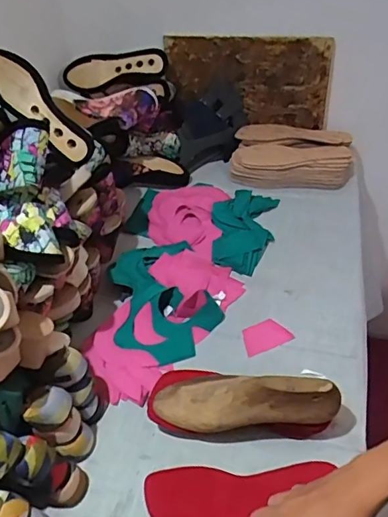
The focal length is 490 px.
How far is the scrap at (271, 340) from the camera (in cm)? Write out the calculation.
Opposite edges: (246, 353), (293, 334)
True size ≈ 8.3 cm
Size in the image = sqrt((293 - 246)^2 + (353 - 334)^2) = 51 px
Depth = focal length * true size / size in the image = 490 * 8.3 / 51 = 79.7 cm
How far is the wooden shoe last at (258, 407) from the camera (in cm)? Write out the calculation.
Opposite edges: (151, 408), (340, 394)
True size ≈ 24.8 cm
Size in the image = sqrt((340 - 151)^2 + (408 - 394)^2) = 190 px
Depth = focal length * true size / size in the image = 490 * 24.8 / 190 = 64.0 cm
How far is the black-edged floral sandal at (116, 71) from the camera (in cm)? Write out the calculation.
Opposite edges: (63, 79), (167, 58)
True size ≈ 24.5 cm
Size in the image = sqrt((167 - 63)^2 + (79 - 58)^2) = 106 px
Depth = focal length * true size / size in the image = 490 * 24.5 / 106 = 113.3 cm
